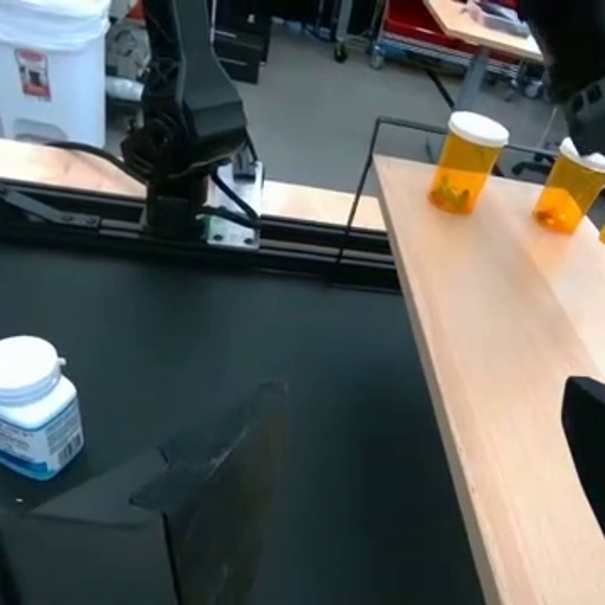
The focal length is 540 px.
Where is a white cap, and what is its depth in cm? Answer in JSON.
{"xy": [479, 128], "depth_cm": 39.7}
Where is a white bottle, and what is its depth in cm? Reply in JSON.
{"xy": [24, 395], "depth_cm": 29.5}
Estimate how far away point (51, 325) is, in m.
0.42
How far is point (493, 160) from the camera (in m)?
0.41
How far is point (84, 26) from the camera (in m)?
1.88
